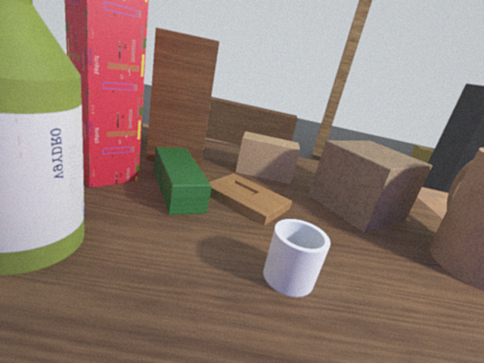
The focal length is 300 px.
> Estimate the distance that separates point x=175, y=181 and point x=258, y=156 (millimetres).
129mm.
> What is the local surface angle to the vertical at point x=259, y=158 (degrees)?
0°.
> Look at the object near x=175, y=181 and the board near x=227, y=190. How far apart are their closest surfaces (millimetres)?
8mm.
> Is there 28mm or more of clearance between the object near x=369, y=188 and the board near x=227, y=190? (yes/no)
Yes.
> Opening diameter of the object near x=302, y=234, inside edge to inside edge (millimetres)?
29mm.
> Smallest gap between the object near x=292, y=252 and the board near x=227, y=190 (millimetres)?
44mm.
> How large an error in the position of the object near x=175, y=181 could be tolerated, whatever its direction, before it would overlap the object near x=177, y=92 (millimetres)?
14mm.
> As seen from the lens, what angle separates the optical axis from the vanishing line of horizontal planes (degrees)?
24°.
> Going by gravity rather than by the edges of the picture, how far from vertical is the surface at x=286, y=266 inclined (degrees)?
1°.
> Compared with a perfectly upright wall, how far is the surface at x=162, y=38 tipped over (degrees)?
0°.
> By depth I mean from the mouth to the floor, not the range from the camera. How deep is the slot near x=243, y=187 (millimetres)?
3mm.
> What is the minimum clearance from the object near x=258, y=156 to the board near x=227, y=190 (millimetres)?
25mm.
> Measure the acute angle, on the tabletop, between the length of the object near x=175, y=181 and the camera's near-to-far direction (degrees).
28°.
